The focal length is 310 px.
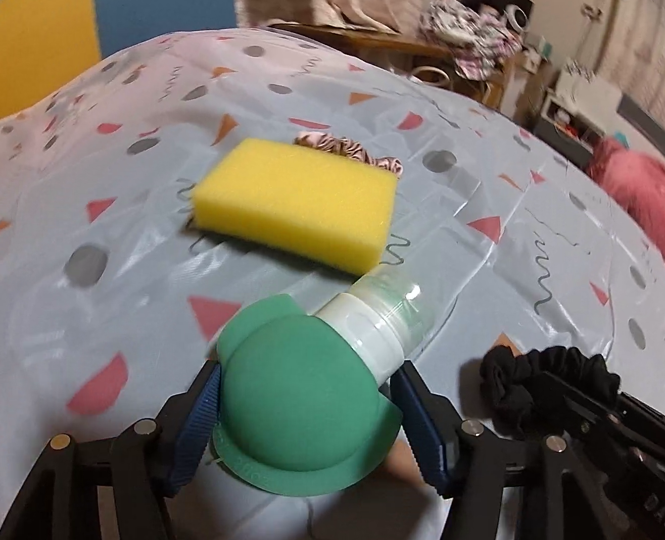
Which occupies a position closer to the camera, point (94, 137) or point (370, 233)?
point (370, 233)

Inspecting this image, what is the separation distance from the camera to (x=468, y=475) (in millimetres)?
56

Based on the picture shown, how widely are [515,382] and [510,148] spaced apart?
329mm

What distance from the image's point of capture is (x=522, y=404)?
110 mm

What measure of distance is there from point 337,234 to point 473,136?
0.908ft

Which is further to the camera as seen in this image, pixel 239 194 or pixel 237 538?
pixel 239 194

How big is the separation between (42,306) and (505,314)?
26.3cm

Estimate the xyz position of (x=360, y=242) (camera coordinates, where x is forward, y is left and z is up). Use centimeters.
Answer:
(14.4, -1.3, 1.3)

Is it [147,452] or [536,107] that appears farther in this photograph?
[536,107]

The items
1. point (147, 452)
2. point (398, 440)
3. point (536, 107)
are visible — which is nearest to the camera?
point (147, 452)

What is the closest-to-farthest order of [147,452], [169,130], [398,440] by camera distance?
[147,452] < [398,440] < [169,130]

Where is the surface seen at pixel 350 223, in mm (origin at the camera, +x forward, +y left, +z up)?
(148, -9, 22)

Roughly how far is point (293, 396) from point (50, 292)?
15.1cm

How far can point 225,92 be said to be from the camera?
0.273m

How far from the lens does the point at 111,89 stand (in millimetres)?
319

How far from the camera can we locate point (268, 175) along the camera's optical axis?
16.0cm

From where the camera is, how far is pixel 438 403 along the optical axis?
0.087m

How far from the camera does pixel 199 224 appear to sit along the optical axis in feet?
0.507

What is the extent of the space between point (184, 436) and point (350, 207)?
0.410ft

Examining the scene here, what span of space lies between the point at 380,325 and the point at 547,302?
0.472ft

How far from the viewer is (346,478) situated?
0.089 metres

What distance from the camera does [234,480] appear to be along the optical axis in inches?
3.58

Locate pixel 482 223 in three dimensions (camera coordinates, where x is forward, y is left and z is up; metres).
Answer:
(0.206, -0.110, 0.034)
